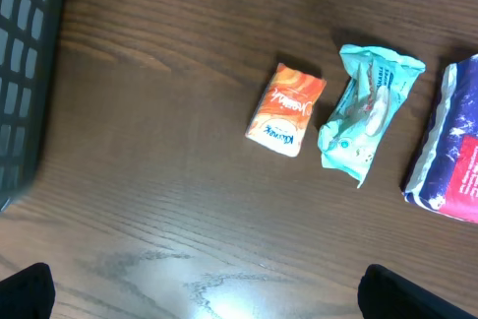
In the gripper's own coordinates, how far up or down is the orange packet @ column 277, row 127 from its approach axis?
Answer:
2.0 cm down
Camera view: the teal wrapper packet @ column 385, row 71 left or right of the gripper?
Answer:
right
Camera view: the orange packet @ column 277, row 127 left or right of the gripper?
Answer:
right
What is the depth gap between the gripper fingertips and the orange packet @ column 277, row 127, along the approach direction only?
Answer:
approx. 20.3 cm
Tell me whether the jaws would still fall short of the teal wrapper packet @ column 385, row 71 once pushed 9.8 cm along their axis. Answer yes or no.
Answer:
yes
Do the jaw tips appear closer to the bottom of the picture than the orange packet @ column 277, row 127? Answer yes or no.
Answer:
yes
